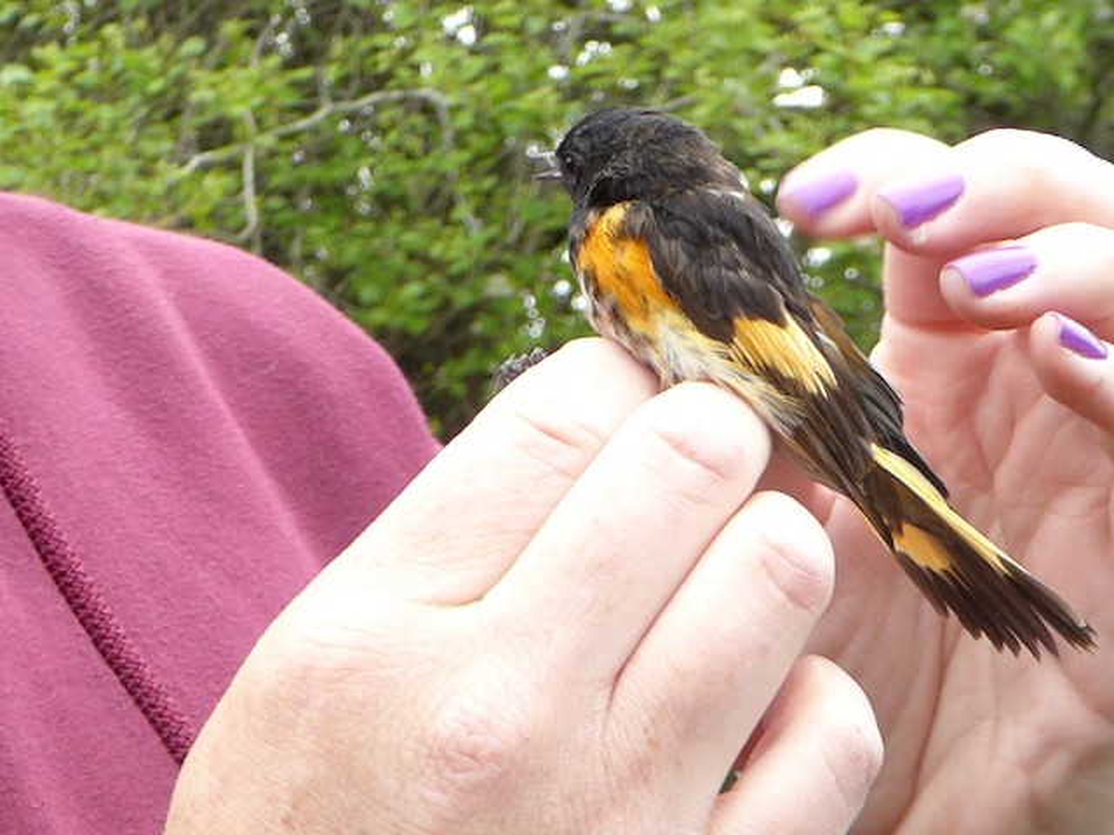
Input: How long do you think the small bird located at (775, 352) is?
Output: 13.5 centimetres
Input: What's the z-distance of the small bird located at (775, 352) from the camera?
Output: 52.5 centimetres
